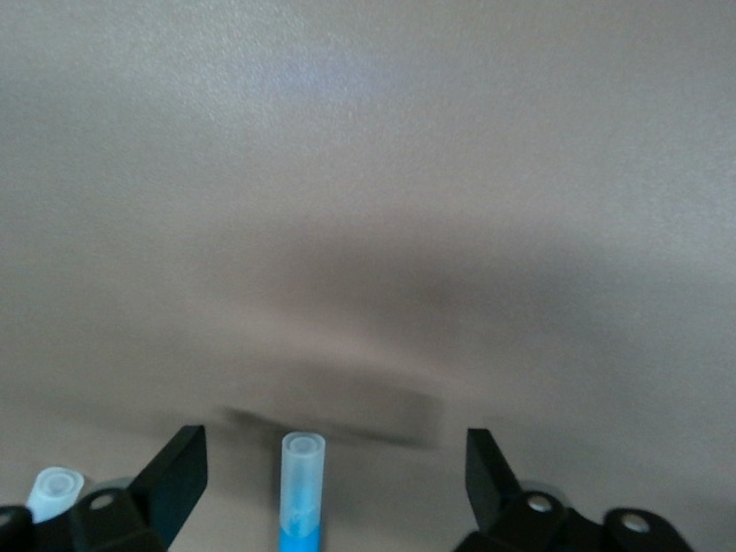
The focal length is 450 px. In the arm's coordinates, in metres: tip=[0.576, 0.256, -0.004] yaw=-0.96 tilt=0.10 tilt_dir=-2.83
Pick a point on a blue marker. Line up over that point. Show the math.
Blue marker: at (303, 449)
Where the gripper would land: (341, 439)
Offset right in the image ≈ -0.014 m
Offset up in the image ≈ -0.002 m
Image right, in the arm's axes = (cos(yaw), sin(yaw)) = (cos(-0.96), sin(-0.96)) = (0.574, -0.819)
Image up, in the arm's axes = (-sin(yaw), cos(yaw)) = (0.819, 0.574)
Move = offset right × image right + offset up × image up = -0.014 × (0.574, -0.819) + (-0.002) × (0.819, 0.574) = (-0.010, 0.010) m
Target = tip + move = (0.576, 0.256) + (-0.010, 0.010) = (0.566, 0.266) m
Distance to move = √((-0.010)² + 0.010²) = 0.014 m
Lined up before moving (within 0.02 m)? 0.014 < 0.02, so yes
